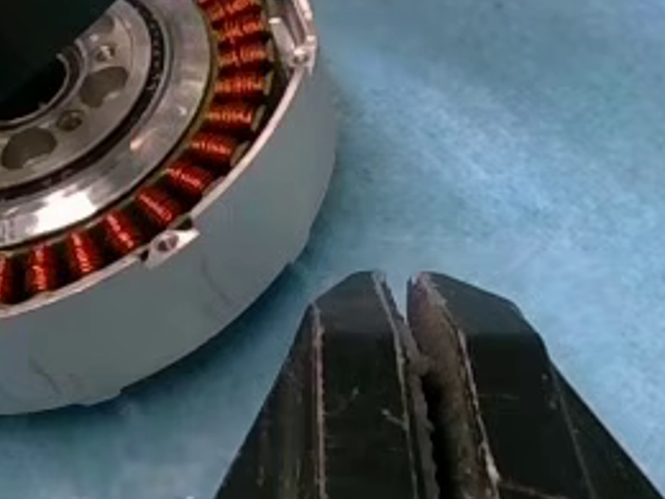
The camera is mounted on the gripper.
From where the picture was taken, the point at (313, 195) is about 14.3 centimetres away.
The depth of the point at (106, 282) is 12.4 centimetres.
Checking the point at (226, 124) against the point at (361, 395), the one with less depth is the point at (361, 395).
The range from the camera to the point at (136, 31) is 14.9 centimetres.
By my estimate, the point at (661, 236) is 14.8 centimetres from the camera.
Looking through the camera, the point at (31, 459) is about 14.4 centimetres away.
From the point at (106, 282) to the point at (136, 31) it is 4.4 centimetres.
A string stretched from the point at (226, 124) to the point at (661, 236) would measure 6.4 centimetres.
